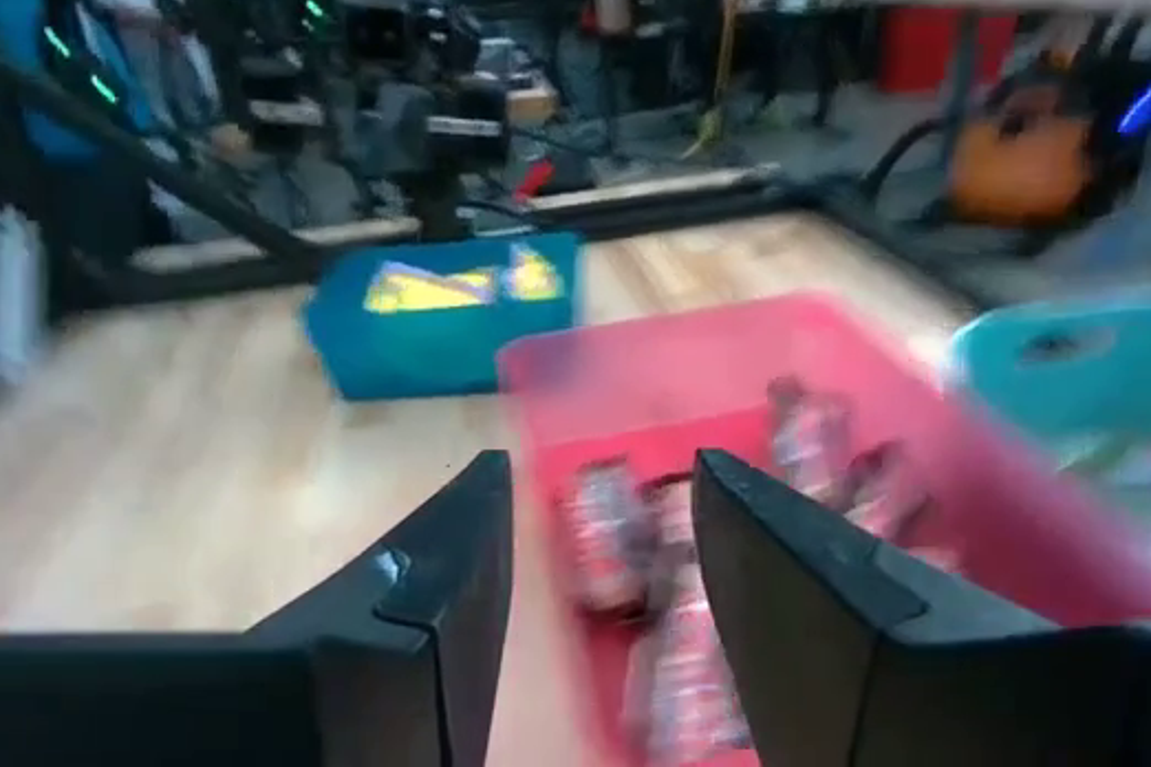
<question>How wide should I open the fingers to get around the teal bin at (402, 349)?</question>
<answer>Around 17.1 centimeters.</answer>
